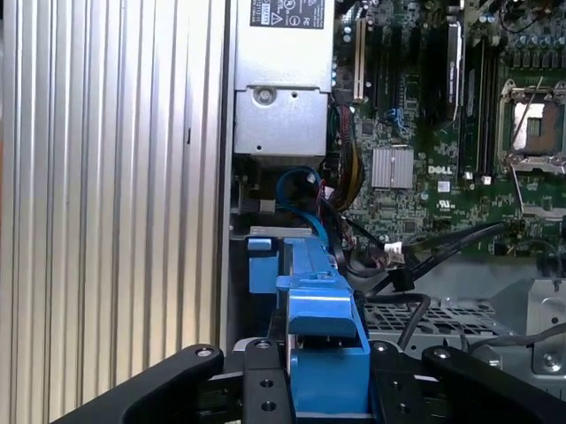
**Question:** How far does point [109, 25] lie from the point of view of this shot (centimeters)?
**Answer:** 40.0 cm.

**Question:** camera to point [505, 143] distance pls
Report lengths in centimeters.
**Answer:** 37.6 cm.

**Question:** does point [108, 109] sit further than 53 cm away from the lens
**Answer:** No.

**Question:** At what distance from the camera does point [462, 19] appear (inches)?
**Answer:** 12.1 in.

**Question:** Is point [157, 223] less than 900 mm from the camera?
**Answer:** Yes.

